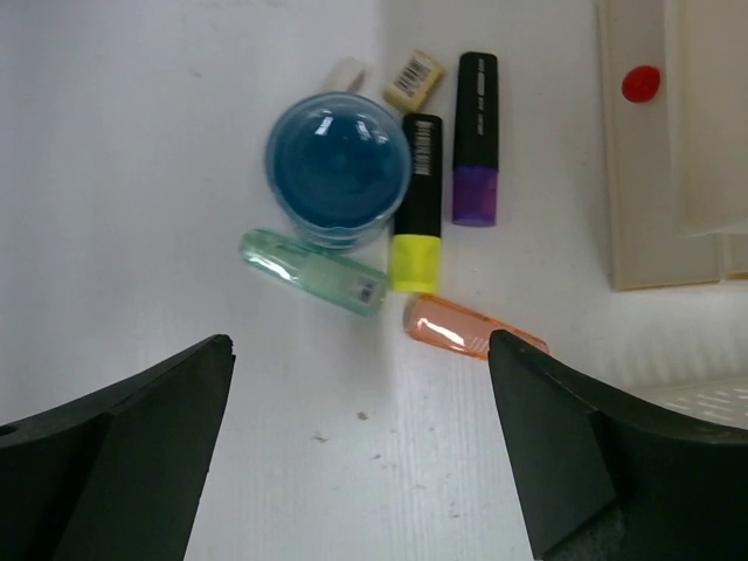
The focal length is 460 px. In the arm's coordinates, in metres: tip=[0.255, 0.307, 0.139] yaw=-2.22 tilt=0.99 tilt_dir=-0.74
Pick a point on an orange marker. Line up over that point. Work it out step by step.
Orange marker: pixel (473, 331)
Where the gripper would land: (341, 339)
Error right in the picture ≈ 0.074 m
Error up in the picture ≈ 0.003 m
Picture right, in the arm's axes = (cos(yaw), sin(yaw)) = (cos(-2.22), sin(-2.22)) = (-0.605, -0.797)
Picture up, in the arm's axes = (-sin(yaw), cos(yaw)) = (0.797, -0.605)
Move = error right × picture right + error up × picture up = 0.074 × (-0.605, -0.797) + 0.003 × (0.797, -0.605) = (-0.042, -0.061) m
New position = tip + move = (0.255, 0.307) + (-0.042, -0.061) = (0.213, 0.246) m
Distance to move = √((-0.042)² + (-0.061)²) = 0.074 m
Lined up already (within 0.02 m)? 0.074 ≥ 0.02, so no
